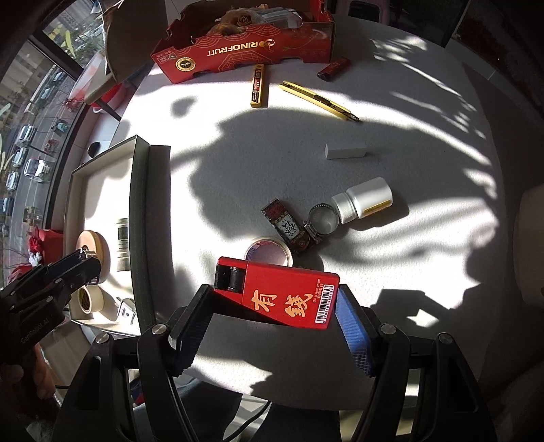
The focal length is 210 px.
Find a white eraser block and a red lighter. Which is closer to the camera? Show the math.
White eraser block: pixel (333, 152), depth ~ 22.0 cm
Red lighter: pixel (293, 296), depth ~ 10.5 cm
Depths: 10.5 < 22.0
Closer to the camera: red lighter
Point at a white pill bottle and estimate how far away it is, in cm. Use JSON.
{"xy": [371, 197], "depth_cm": 19.3}
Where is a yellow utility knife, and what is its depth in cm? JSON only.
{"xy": [288, 86], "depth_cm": 24.7}
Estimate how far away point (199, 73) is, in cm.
27.7
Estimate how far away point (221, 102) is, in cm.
26.5
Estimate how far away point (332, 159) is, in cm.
23.6
